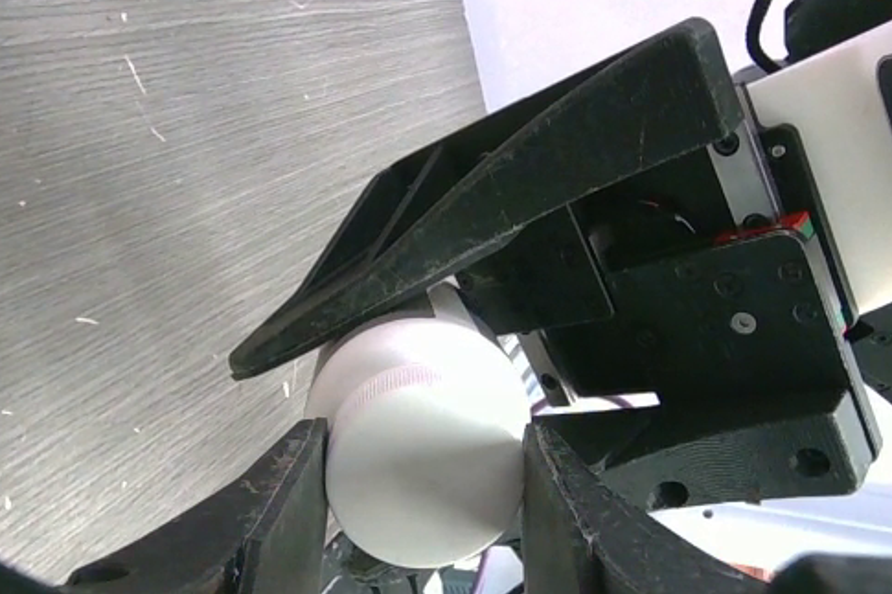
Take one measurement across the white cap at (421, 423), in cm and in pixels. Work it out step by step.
Physical size ≈ 5.1 cm
Endpoints: (395, 320), (456, 560)
Size in pixels = √((456 − 395)² + (560 − 320)²) = 248 px
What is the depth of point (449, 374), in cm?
13.8
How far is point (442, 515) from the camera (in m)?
0.137
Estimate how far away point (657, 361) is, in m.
0.185
